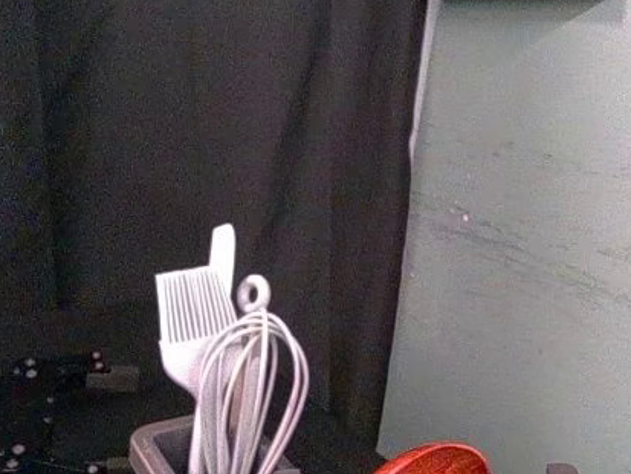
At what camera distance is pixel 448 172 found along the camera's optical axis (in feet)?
2.925

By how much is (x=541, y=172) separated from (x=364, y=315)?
0.372 meters

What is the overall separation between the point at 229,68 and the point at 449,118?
320 millimetres

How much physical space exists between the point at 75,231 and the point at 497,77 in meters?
0.603

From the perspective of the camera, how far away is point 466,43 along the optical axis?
0.849 metres

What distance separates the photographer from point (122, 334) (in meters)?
0.799

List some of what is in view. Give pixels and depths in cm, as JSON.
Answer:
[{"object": "whisk", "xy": [255, 393], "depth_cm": 27.1}]

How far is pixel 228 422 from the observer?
0.917ft

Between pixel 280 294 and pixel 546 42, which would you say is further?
pixel 280 294

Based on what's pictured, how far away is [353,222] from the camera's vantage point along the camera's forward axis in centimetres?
95.6

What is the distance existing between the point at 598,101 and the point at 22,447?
2.195ft

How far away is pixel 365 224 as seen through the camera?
951mm

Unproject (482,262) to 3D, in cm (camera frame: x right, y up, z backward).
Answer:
(24.1, -3.6, -84.9)

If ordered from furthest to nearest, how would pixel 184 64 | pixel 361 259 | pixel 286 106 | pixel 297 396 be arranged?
pixel 361 259
pixel 286 106
pixel 184 64
pixel 297 396

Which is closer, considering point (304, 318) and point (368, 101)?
point (368, 101)

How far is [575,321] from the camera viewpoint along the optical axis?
73.3cm

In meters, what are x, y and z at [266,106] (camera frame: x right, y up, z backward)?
(-0.068, 0.186, -0.883)

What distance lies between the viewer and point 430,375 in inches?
37.38
